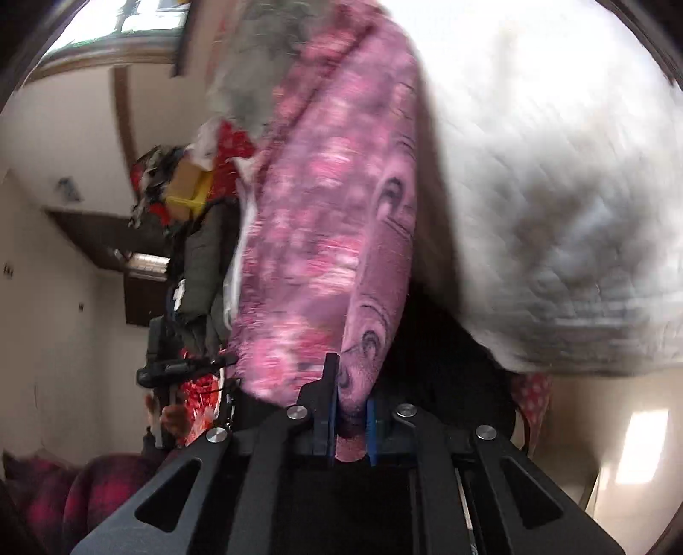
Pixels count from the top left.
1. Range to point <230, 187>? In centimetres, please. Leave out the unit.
102
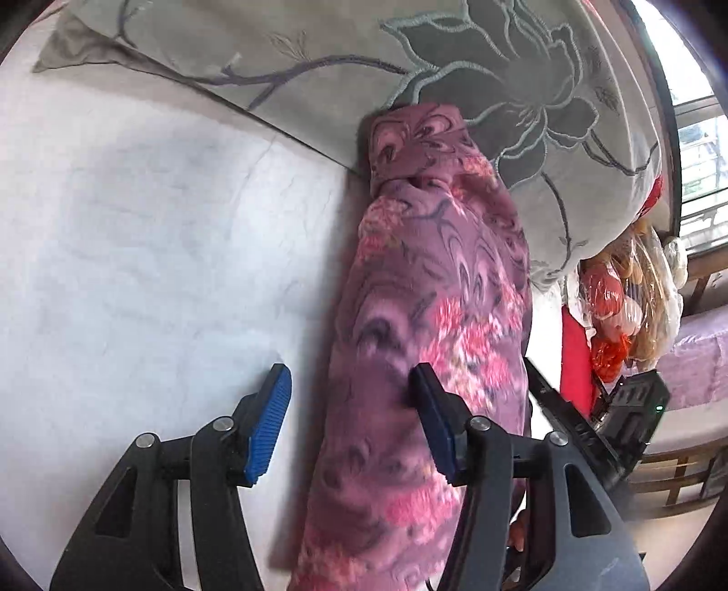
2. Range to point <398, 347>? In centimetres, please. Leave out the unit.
11
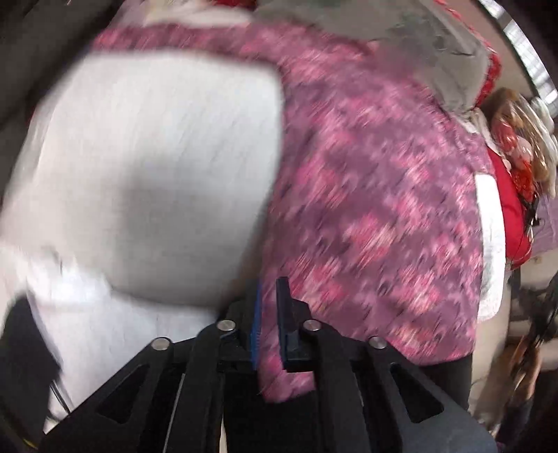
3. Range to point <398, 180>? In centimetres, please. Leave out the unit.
23
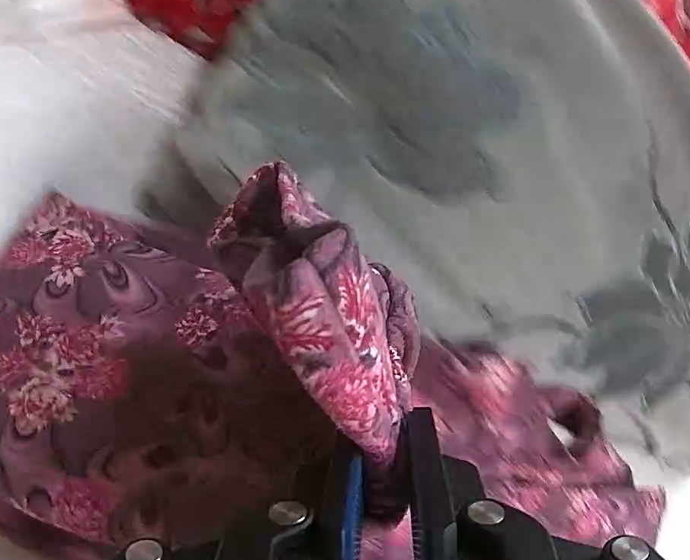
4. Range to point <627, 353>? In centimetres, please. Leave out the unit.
32
